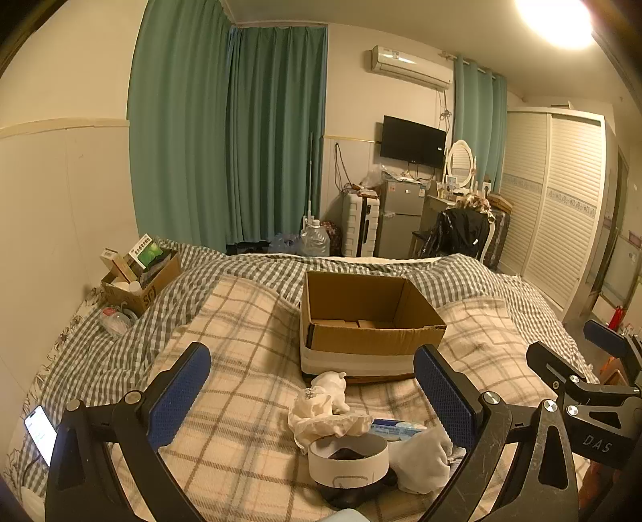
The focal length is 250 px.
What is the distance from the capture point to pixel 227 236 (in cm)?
241.8

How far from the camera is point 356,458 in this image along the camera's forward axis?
173mm

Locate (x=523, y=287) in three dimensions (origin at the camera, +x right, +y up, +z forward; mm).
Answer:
(744, -46, 628)

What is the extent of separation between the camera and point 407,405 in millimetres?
311

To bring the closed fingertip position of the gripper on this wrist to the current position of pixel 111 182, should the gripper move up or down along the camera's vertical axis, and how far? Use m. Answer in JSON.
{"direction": "up", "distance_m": 0.343}

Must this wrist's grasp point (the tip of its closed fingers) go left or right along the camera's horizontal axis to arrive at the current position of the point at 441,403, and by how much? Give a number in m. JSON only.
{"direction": "right", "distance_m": 0.048}

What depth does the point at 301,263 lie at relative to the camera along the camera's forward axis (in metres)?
0.685

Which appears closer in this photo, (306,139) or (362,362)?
(362,362)

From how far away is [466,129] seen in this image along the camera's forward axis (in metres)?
1.989

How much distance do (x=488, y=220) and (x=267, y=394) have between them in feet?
5.859

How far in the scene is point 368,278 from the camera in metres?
0.496

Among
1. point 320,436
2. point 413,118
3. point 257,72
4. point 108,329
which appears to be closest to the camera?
point 320,436

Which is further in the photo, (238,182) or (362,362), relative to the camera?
(238,182)

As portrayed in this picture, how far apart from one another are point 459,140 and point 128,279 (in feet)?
9.795

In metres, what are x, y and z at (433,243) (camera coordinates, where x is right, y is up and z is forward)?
(0.827, 0.211, 1.527)

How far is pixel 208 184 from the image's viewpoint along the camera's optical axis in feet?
5.481

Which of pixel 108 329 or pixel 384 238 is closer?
pixel 108 329

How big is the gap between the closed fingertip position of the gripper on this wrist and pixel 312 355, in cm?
21.8

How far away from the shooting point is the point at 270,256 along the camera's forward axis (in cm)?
78.1

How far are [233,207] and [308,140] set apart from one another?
99.6 centimetres

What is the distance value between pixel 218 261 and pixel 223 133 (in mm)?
1985

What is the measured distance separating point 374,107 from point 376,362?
2468 millimetres

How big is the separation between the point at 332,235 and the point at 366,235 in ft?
1.051

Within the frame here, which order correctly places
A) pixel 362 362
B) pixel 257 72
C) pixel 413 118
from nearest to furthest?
pixel 362 362 → pixel 257 72 → pixel 413 118

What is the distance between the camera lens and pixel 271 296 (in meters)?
0.503

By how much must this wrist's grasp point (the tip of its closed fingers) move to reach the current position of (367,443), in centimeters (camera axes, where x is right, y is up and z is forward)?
(5.6, -13.1, 6.6)

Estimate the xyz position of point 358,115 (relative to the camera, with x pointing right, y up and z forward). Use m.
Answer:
(0.457, 1.546, 2.023)
